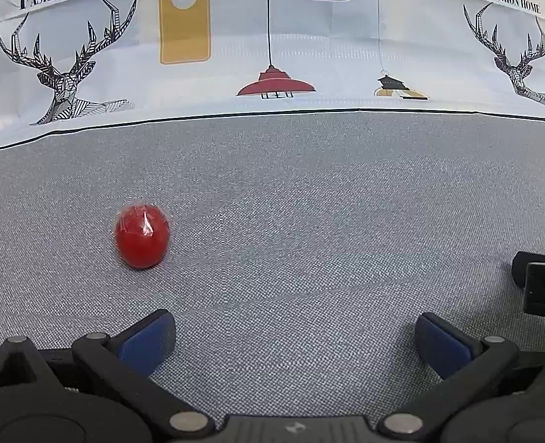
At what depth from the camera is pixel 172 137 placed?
0.287 metres

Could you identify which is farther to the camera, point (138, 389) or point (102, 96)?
point (102, 96)

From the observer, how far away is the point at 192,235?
19.8 centimetres

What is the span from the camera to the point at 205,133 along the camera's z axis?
0.292 m

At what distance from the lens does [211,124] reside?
305mm

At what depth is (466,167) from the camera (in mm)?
251

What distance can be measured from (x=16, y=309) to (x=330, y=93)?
33.7cm

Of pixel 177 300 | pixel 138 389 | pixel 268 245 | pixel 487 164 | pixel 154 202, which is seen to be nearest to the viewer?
pixel 138 389

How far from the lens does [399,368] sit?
130 millimetres

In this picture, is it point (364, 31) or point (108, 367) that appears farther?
point (364, 31)

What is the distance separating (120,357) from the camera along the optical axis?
0.096m

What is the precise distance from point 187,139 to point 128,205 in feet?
0.289

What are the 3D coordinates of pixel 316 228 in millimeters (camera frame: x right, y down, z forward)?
(24, 4, 199)

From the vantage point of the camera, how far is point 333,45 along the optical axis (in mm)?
397

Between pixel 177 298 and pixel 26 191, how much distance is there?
0.561 ft

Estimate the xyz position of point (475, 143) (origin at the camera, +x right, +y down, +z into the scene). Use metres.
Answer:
(0.178, -0.070, 0.284)

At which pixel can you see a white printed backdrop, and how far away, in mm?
[299,31], 389 mm

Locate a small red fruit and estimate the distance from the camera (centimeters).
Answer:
(142, 235), 17.5 centimeters

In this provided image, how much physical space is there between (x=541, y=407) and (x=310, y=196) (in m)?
0.182
